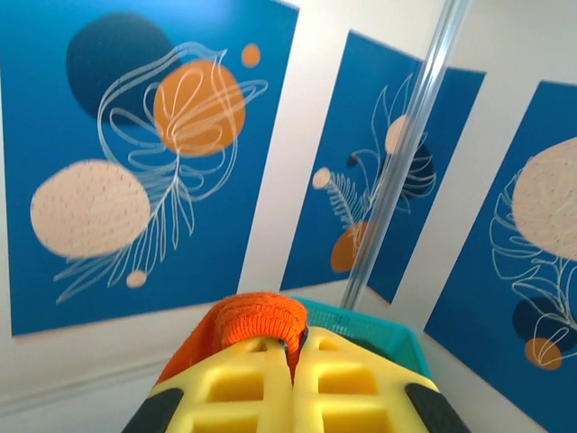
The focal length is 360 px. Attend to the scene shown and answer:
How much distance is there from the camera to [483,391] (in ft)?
2.541

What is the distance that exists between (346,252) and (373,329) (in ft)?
0.710

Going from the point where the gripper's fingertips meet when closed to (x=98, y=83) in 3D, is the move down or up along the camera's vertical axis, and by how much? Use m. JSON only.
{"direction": "up", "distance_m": 0.225}

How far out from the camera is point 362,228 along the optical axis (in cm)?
98.9

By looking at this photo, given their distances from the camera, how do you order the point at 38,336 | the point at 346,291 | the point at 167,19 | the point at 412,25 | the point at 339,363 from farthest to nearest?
the point at 346,291 > the point at 412,25 > the point at 38,336 > the point at 167,19 > the point at 339,363

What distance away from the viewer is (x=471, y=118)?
2.600 feet

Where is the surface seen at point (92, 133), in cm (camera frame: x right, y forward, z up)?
(-29.4, 52.5, 12.4)

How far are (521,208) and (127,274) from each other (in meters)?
0.783

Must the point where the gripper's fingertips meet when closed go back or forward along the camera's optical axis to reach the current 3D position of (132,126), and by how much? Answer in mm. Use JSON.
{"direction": "forward", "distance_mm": 459}

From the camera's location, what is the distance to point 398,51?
793 mm

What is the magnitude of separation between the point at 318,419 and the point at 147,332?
2.527 ft

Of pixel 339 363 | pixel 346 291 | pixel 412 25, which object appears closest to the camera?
pixel 339 363

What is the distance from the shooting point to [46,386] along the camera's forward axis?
2.139 feet

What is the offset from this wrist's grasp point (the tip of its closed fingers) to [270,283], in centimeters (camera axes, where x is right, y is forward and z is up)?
(-4.6, 78.1, -13.2)

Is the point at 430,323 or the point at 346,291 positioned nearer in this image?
the point at 430,323

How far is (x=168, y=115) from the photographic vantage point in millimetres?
576

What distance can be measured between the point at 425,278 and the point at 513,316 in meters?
0.209

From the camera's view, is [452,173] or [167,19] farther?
[452,173]

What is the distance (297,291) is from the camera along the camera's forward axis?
946mm

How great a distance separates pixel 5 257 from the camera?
53.1cm

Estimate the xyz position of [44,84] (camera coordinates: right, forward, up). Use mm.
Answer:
(-328, 471, 177)

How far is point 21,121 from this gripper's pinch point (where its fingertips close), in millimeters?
550

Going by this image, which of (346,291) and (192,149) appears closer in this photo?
(192,149)

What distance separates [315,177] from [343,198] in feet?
0.401

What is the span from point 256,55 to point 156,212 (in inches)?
12.91

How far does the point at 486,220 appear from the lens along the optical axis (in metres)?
0.771

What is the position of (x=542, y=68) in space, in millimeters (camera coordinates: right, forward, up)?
(494, 683, 288)
